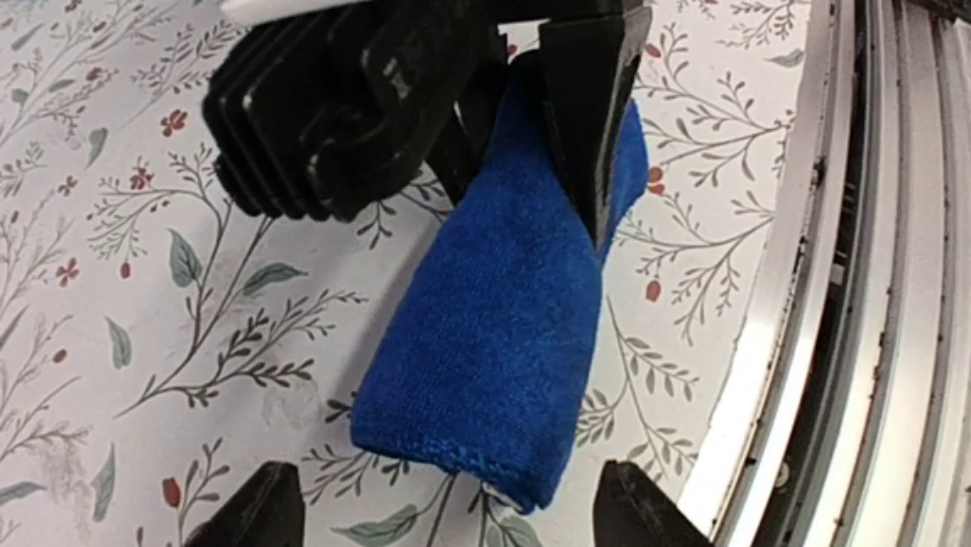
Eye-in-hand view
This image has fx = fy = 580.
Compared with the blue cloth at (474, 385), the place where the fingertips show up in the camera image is lower.
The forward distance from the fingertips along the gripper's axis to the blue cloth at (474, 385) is 1.2 in.
